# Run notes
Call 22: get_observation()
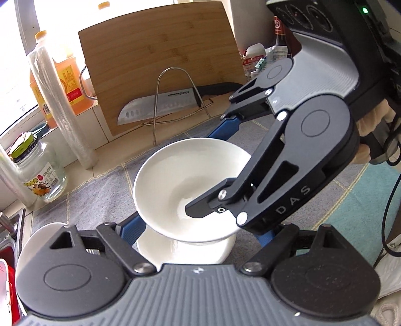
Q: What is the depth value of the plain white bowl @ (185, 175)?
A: 19.6 cm
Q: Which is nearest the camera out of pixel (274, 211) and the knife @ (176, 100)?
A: pixel (274, 211)
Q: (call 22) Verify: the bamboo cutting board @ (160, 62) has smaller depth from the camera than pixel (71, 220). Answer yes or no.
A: no
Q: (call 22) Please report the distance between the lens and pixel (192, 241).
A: 11.9 cm
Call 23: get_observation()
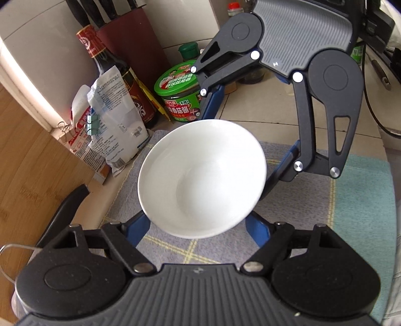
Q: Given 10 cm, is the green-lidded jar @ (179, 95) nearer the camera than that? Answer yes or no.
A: no
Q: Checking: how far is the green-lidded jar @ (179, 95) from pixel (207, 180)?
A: 18.6 cm
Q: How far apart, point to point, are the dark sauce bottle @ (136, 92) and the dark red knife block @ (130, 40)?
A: 11.4 cm
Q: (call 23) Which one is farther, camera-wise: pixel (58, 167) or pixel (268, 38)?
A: pixel (58, 167)
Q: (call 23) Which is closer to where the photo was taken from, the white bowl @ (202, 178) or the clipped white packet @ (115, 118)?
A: the white bowl
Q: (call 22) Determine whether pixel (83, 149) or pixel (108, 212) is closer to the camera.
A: pixel (108, 212)
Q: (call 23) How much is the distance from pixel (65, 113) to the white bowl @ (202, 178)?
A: 31.8 cm
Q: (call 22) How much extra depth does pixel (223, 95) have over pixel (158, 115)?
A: 15.0 cm
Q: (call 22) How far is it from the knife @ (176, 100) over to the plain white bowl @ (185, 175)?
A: 24.4 cm
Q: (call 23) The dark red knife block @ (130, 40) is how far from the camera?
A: 28.1 cm
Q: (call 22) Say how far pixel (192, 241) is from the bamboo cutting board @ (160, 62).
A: 36.4 cm
